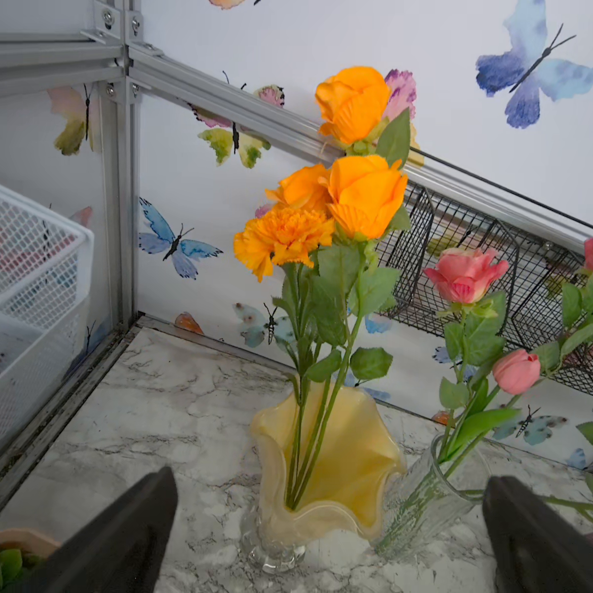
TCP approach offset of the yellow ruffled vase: 6.4 inches
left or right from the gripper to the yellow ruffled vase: right
